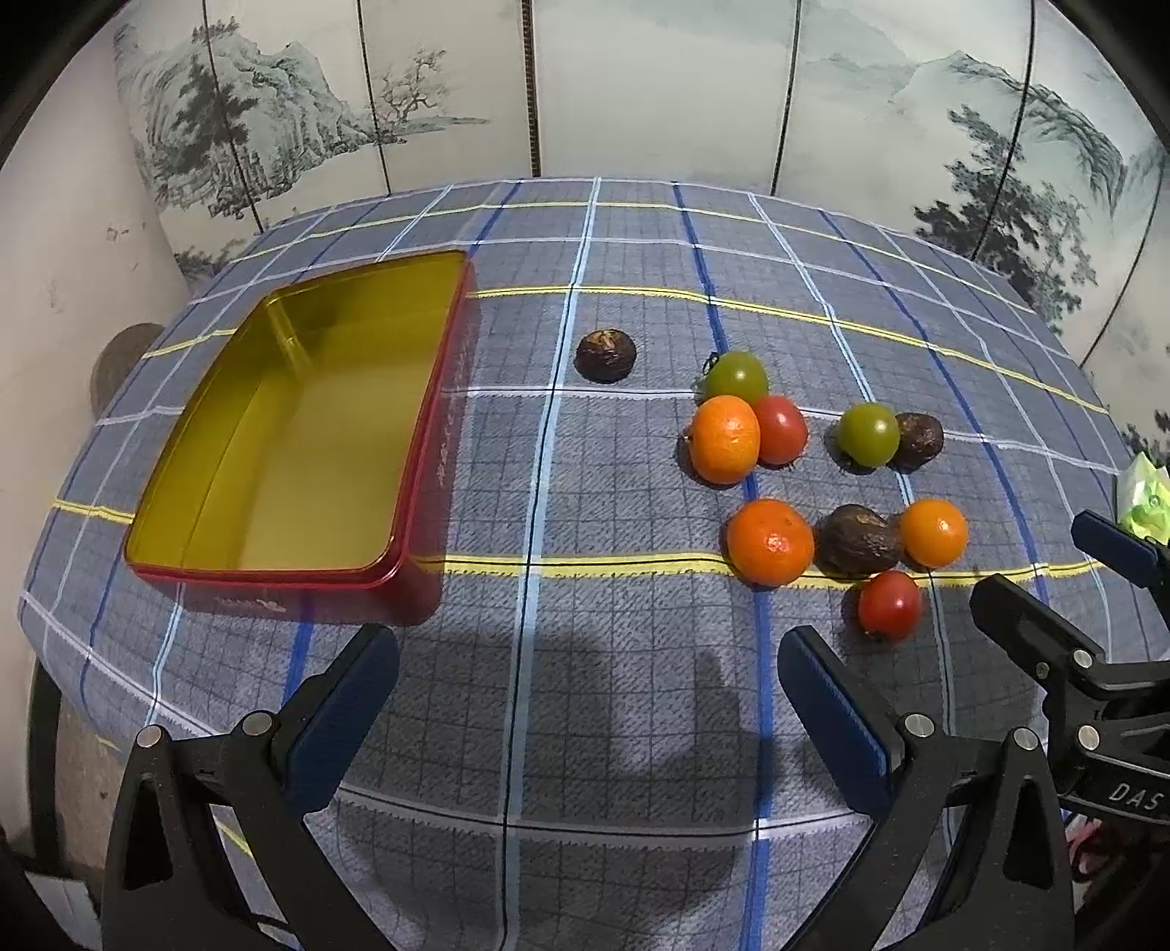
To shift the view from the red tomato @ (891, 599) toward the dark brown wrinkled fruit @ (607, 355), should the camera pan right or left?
Left.
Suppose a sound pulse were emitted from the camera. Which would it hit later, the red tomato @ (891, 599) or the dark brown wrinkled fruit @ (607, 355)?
The dark brown wrinkled fruit.
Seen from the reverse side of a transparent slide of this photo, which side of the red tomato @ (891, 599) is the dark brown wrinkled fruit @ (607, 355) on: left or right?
Right.
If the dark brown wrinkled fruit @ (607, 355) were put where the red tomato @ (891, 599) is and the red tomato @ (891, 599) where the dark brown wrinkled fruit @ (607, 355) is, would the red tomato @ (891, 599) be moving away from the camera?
Yes.
